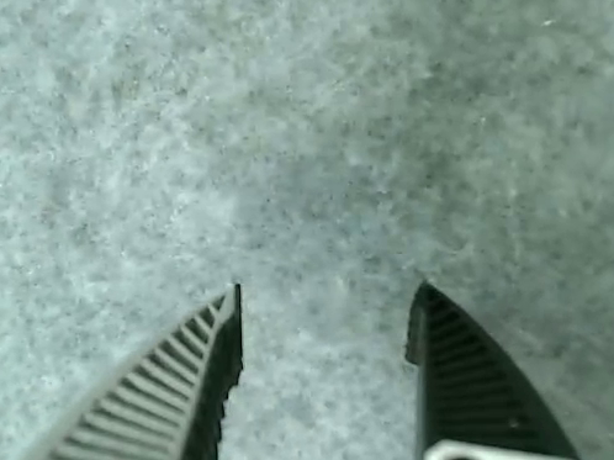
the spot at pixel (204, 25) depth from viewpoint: 11.3 centimetres
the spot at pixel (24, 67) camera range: 11.8 centimetres
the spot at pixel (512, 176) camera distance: 11.4 centimetres
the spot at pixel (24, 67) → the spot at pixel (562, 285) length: 12.2 centimetres
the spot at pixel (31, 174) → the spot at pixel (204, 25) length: 5.0 centimetres
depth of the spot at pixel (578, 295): 11.7 centimetres
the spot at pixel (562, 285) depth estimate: 11.7 centimetres
